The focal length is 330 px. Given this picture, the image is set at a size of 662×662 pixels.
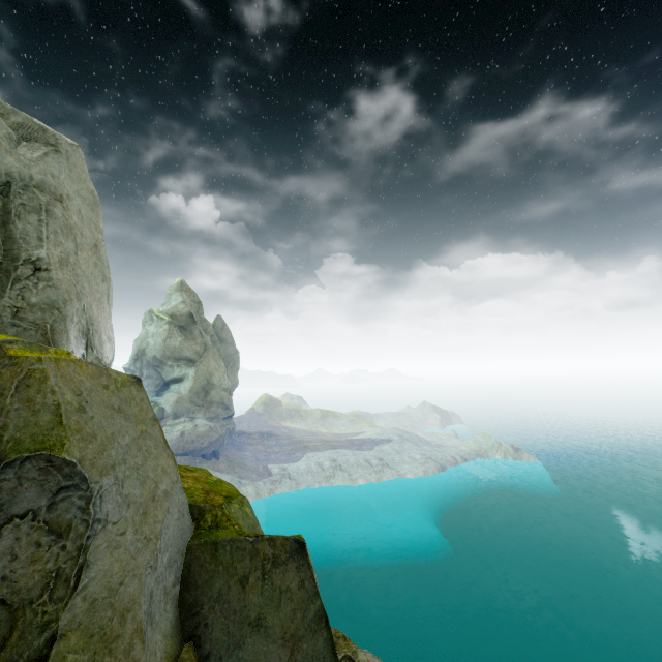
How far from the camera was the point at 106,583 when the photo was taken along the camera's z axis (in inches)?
234

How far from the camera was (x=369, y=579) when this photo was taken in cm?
3394

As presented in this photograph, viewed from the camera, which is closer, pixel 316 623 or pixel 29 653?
pixel 29 653

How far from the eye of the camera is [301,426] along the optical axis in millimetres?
76500

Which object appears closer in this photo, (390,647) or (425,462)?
(390,647)

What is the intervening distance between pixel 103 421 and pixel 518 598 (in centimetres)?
4773

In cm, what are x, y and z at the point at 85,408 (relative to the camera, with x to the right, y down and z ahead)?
(-513, 161, 691)

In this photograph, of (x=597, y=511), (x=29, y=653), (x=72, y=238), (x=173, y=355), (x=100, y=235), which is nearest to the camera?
(x=29, y=653)

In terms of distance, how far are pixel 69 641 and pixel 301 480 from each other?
1759 inches

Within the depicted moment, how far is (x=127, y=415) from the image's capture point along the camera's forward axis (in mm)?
7945

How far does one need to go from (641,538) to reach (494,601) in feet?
104

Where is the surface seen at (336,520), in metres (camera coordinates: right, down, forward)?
(0.67, 22.44, 39.12)

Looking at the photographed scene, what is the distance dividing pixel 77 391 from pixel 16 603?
3504 mm

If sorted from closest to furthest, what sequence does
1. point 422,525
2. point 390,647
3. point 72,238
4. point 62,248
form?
point 62,248 → point 72,238 → point 390,647 → point 422,525

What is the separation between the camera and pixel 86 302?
1141 cm

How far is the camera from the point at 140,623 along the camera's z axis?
612 cm

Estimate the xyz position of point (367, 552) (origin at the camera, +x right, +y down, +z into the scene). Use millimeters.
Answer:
(3907, 23608, 35219)

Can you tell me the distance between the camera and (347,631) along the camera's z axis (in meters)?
31.3

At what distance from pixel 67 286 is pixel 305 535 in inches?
1388

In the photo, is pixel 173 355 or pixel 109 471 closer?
pixel 109 471

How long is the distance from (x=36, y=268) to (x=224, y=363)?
59235mm

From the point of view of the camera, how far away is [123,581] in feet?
20.4

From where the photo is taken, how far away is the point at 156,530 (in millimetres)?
7348
